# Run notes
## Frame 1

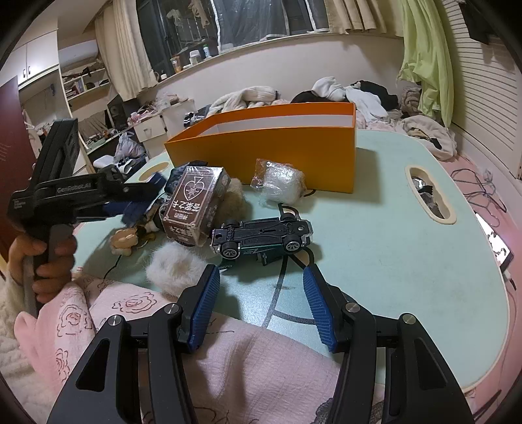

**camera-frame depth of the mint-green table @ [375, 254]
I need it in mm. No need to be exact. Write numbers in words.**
one hundred twenty-three millimetres

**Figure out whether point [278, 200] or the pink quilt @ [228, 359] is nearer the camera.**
the pink quilt @ [228, 359]

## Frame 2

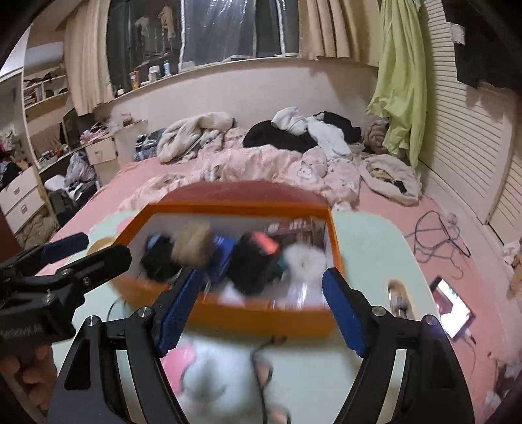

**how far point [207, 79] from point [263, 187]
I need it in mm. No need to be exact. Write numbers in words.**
one thousand two hundred four millimetres

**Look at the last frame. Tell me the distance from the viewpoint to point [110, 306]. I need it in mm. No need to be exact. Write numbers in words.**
one hundred eighty-nine millimetres

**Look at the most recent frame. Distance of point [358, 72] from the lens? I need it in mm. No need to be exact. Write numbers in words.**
nine hundred twenty-six millimetres

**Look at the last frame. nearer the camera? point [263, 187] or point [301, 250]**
point [301, 250]

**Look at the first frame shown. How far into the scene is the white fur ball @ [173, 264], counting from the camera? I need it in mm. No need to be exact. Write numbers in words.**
one hundred thirteen millimetres

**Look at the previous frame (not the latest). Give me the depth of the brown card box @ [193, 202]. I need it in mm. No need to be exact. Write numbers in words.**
one hundred forty-five millimetres

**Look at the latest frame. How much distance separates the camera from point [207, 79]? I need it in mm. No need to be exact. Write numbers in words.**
one thousand one hundred four millimetres

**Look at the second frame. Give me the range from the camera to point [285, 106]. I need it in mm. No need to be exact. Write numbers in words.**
one thousand one hundred fifty millimetres

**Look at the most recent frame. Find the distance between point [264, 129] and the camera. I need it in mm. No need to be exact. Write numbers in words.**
one thousand nineteen millimetres

